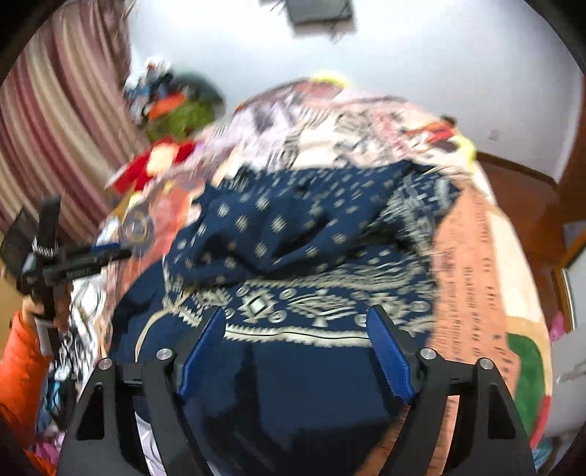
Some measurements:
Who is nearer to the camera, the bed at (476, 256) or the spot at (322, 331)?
spot at (322, 331)

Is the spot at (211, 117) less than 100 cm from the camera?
no

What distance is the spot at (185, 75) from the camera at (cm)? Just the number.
115.6

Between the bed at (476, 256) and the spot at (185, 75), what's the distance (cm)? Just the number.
190.6

